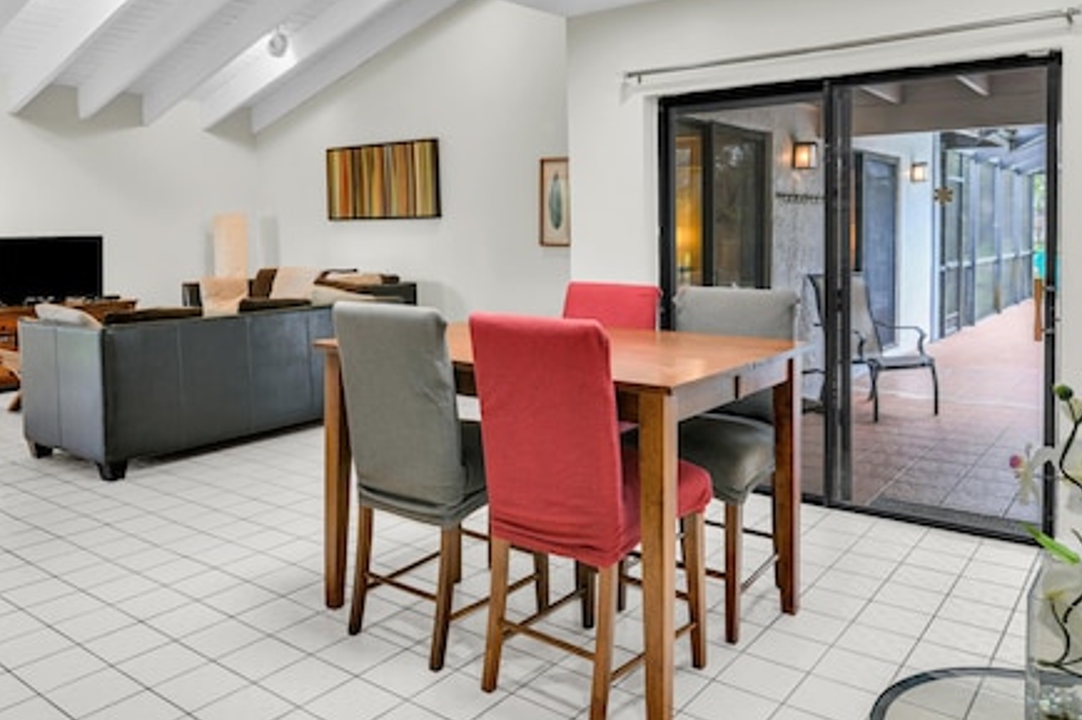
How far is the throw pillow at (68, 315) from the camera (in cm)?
491.0
